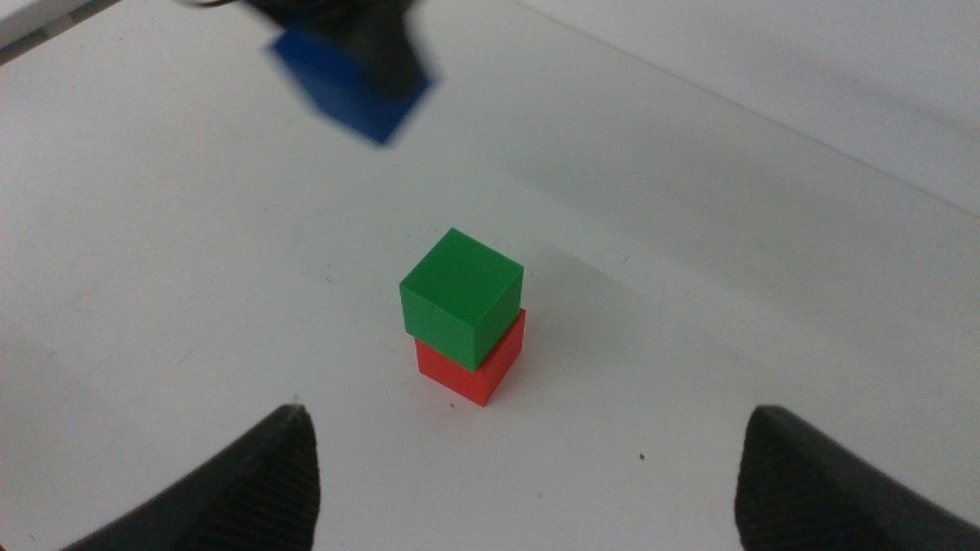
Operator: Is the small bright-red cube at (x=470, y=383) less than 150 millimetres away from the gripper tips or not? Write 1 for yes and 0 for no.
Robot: 0
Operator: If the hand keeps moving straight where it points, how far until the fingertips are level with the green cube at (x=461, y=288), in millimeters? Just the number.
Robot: 248
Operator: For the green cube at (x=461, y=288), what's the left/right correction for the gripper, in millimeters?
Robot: 23 to the left
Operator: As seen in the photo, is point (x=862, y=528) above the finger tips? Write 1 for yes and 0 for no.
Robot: 0
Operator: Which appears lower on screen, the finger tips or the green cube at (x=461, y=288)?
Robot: the finger tips
